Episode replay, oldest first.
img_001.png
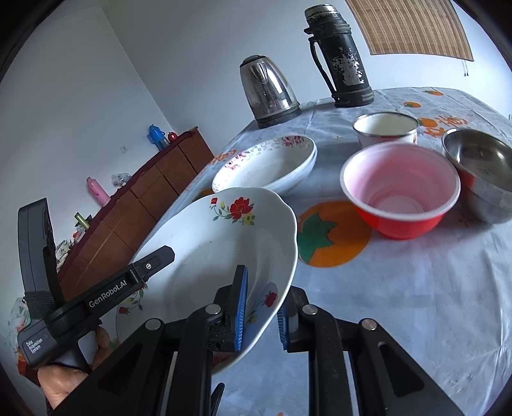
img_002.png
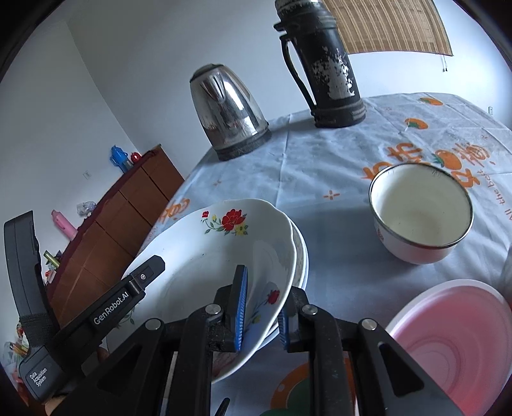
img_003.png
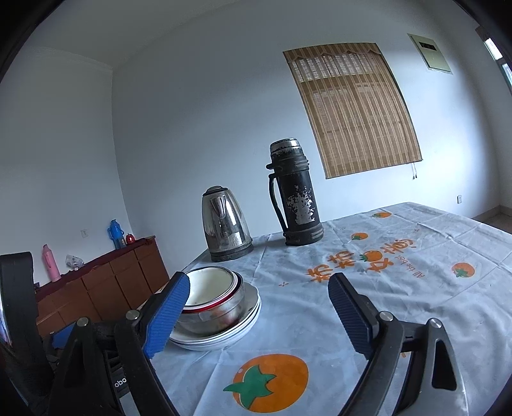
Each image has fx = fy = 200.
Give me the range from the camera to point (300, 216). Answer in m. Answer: 0.59
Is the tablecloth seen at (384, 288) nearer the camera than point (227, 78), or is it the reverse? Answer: tablecloth seen at (384, 288)
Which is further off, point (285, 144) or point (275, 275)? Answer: point (285, 144)
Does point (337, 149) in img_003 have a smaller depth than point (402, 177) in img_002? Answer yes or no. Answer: No
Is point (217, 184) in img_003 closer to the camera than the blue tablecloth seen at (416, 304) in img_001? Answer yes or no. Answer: No
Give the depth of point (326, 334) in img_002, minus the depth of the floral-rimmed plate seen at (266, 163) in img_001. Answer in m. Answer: -0.28
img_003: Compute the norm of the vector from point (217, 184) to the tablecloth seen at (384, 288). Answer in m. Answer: 1.91
